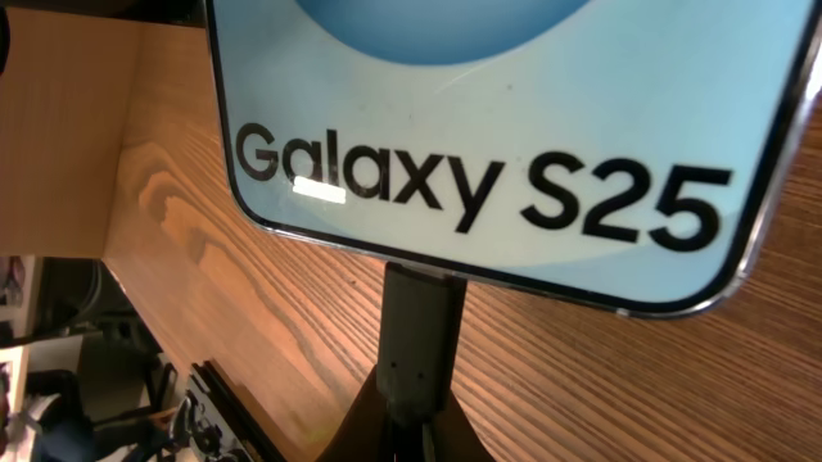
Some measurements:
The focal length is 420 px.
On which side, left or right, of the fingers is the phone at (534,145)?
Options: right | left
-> right
